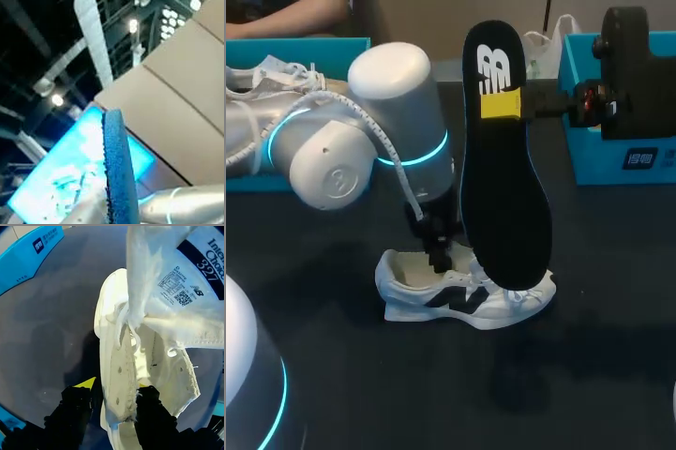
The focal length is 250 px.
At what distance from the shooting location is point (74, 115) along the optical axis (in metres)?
7.782

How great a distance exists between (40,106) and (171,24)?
14.092ft

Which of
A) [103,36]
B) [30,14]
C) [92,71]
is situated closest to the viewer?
[30,14]

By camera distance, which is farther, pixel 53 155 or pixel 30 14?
pixel 30 14

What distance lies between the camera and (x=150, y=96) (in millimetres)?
2182

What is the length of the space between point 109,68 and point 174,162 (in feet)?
18.492

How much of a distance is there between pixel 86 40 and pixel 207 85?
14.305ft

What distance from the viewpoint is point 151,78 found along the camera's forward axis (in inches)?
90.26

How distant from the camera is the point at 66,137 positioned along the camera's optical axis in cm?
185.1

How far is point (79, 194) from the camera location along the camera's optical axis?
1.741 meters

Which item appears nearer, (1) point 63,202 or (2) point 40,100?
(1) point 63,202

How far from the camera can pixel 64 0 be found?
519.1 cm

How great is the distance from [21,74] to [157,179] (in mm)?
5363

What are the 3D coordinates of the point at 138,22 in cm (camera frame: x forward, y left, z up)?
(671.2, -68.9, 261.1)

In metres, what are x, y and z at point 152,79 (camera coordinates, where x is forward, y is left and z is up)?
(2.286, -0.372, 0.315)

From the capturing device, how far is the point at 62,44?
6.156 metres

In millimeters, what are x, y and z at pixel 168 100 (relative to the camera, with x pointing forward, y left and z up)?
(2206, -512, 117)

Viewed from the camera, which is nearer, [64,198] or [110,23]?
[64,198]

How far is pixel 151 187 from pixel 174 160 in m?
0.296

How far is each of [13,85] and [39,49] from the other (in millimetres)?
1247

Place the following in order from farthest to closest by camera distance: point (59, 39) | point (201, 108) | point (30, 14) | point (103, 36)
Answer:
point (103, 36) → point (59, 39) → point (30, 14) → point (201, 108)

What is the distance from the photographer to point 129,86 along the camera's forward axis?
7.195 feet

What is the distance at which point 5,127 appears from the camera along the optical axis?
6.372 metres
